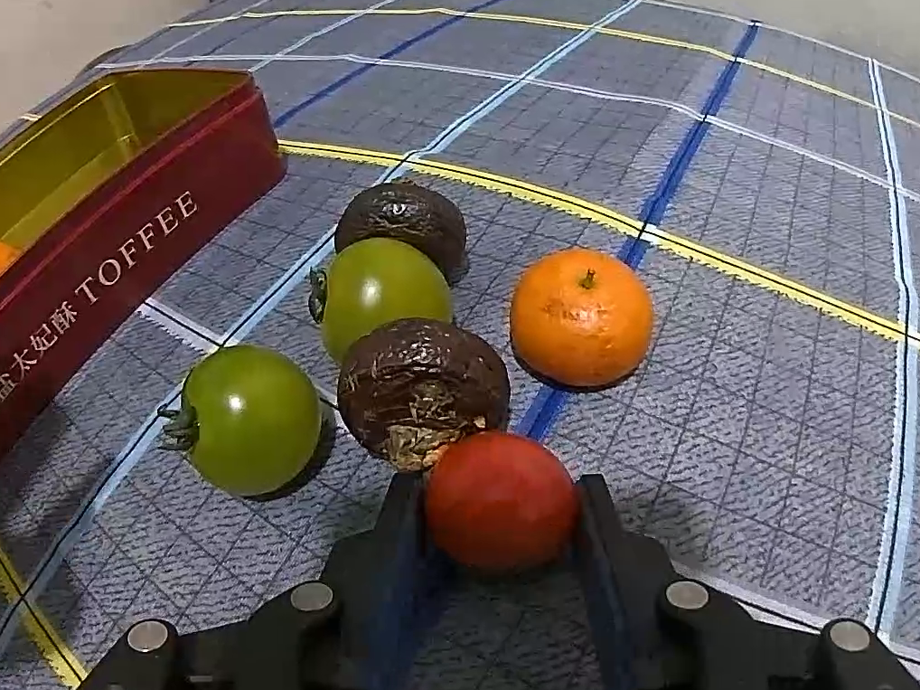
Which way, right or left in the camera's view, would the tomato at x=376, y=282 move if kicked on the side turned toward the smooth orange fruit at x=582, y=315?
left
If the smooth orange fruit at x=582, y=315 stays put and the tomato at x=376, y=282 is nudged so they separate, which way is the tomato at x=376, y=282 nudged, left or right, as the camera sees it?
left
